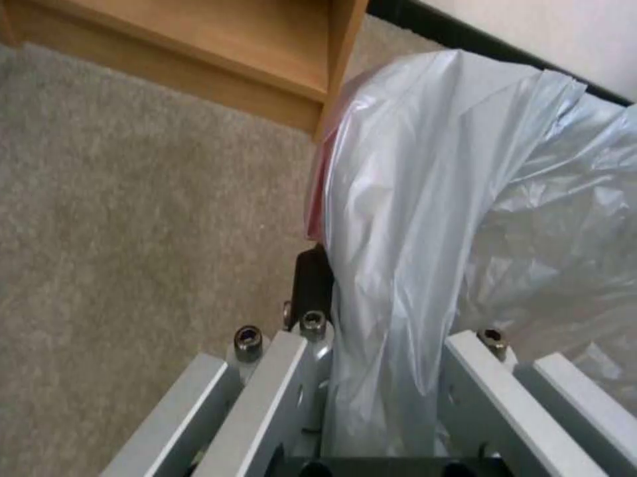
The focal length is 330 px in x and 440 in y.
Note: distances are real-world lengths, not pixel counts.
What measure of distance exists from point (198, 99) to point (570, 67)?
811mm

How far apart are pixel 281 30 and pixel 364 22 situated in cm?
29.0

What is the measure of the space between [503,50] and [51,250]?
83.7cm

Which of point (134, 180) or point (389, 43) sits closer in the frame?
point (134, 180)

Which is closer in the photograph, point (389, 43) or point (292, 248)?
point (292, 248)

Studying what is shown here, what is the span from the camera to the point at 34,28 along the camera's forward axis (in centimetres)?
37.0

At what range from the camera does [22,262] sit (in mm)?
306

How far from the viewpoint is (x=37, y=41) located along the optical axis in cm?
37.9

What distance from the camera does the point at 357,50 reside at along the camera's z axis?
0.610 metres

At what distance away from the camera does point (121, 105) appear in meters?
0.390

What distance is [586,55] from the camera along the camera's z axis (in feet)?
2.358

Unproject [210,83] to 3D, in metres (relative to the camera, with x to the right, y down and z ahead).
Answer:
(-0.139, -0.148, 0.412)

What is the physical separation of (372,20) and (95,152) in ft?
1.758

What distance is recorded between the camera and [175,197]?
37.2cm

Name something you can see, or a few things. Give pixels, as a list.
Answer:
- garbage bag (425, 218)

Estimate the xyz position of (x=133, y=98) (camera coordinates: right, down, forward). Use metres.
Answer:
(-0.229, -0.129, 0.397)

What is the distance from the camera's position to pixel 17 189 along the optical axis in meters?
0.325
